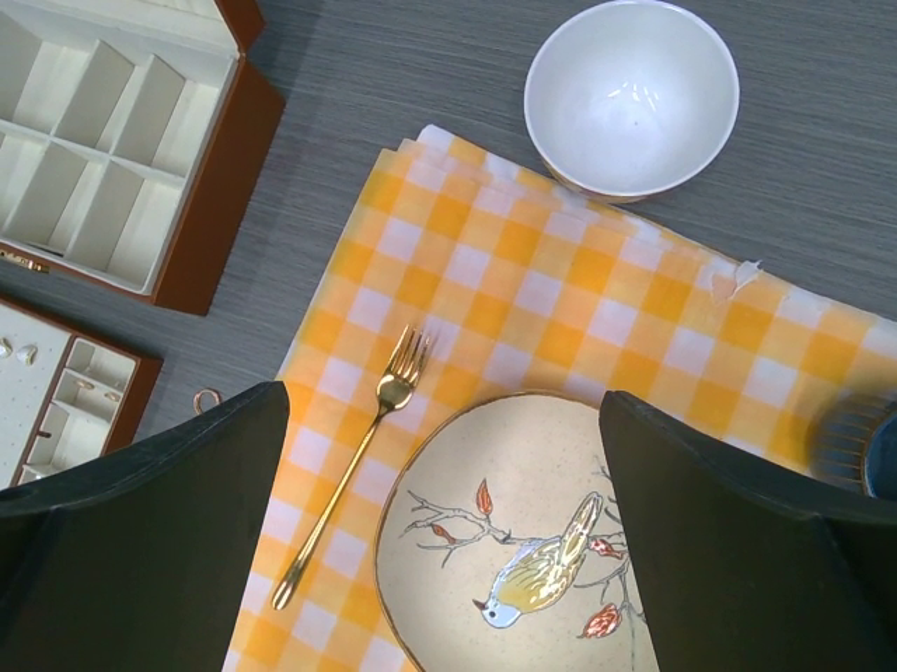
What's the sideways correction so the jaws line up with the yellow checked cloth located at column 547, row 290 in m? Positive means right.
0.065

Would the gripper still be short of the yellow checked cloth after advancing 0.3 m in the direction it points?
No.

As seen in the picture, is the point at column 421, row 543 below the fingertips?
Yes.

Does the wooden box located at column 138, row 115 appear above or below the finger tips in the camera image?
Above.

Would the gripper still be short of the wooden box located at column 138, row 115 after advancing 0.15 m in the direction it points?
Yes.

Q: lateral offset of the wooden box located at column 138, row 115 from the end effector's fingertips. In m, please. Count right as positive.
-0.226

